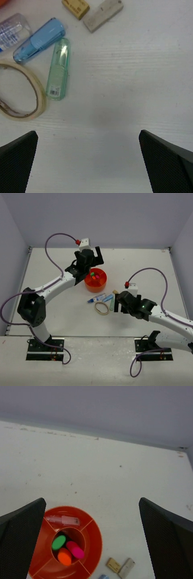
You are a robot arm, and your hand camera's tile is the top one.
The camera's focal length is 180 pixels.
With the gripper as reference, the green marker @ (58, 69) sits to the left.
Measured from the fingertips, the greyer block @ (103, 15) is 16.2 centimeters away.
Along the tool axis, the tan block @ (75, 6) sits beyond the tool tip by 16.9 centimeters.
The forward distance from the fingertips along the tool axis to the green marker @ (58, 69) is 11.5 centimeters.
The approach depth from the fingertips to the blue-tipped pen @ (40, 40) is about 14.5 centimeters.
